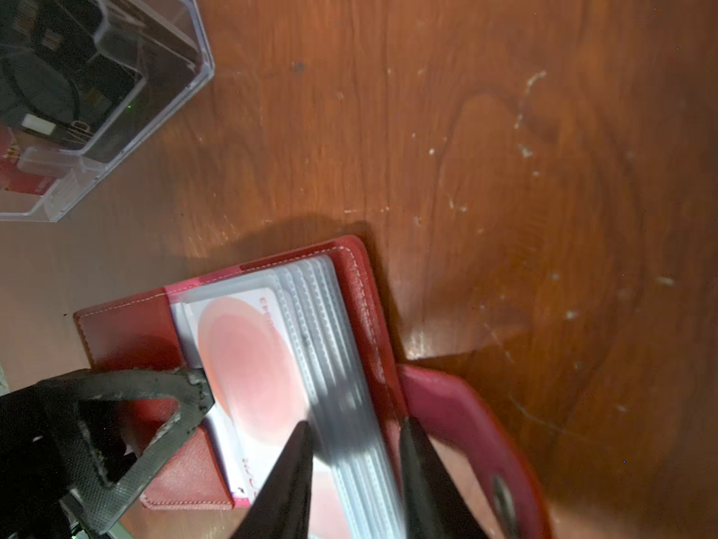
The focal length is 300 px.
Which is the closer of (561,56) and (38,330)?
(561,56)

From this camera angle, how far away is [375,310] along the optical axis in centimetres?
9.3

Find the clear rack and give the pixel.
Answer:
(83, 117)

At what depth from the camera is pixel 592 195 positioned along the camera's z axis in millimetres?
64

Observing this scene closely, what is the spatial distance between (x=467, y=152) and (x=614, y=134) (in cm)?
2.8

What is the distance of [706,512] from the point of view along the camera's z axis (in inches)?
2.69

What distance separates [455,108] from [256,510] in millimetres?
94

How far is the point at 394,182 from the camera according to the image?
0.085 metres

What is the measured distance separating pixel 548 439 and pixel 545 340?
26 mm

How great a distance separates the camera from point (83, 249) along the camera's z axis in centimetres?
20.0

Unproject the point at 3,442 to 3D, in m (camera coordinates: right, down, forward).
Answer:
(-0.139, 0.063, 0.118)

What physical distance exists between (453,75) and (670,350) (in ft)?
0.243

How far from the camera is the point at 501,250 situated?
76 millimetres

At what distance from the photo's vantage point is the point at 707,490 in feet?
0.220

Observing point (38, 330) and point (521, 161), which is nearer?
point (521, 161)

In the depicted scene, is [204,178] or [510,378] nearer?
[510,378]

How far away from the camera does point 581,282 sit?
0.226ft

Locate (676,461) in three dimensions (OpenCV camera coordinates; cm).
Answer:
(7.1, 4.0, 6.9)
